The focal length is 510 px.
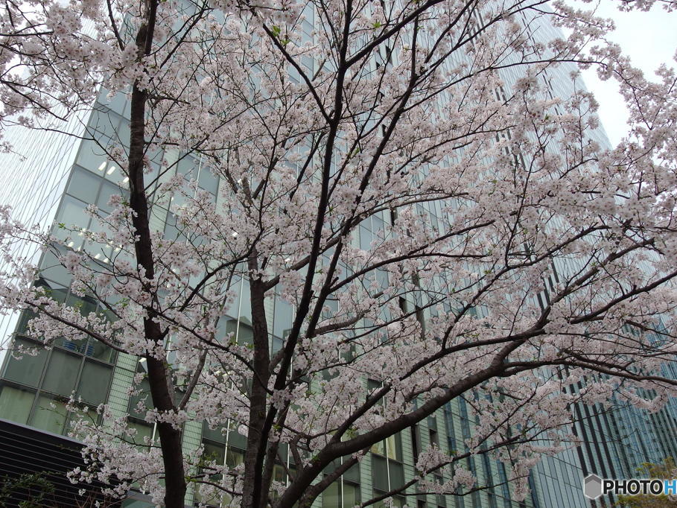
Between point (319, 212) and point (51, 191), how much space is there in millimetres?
13118

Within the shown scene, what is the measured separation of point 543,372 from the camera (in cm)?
2332

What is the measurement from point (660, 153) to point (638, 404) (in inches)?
184

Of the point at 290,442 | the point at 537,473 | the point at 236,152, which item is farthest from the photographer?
the point at 537,473

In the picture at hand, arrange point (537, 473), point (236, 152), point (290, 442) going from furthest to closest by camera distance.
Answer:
point (537, 473), point (236, 152), point (290, 442)

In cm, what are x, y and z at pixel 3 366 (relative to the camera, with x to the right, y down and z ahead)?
(-740, 249, 1121)

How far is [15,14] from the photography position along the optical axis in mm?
5555

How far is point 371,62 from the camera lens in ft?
81.5

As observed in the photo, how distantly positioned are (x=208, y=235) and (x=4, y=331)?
706 centimetres

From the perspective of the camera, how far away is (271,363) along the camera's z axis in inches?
324

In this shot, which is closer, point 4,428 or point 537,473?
point 4,428

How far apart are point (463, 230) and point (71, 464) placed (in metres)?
9.50

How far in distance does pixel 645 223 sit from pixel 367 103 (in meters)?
5.68

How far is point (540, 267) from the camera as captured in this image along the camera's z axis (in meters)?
6.95

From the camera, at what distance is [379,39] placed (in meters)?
5.13

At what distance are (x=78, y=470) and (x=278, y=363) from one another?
3.77 m

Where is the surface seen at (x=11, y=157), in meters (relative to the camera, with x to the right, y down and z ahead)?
(-15.40, -4.54, 23.91)

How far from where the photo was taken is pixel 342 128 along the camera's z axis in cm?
1024

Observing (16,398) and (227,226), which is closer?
(227,226)

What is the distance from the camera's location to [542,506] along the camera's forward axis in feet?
78.4

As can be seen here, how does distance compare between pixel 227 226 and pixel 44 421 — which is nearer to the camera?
pixel 227 226

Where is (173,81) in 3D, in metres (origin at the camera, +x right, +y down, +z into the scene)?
(-2.74, -2.86, 8.46)

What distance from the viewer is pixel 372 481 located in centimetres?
1711
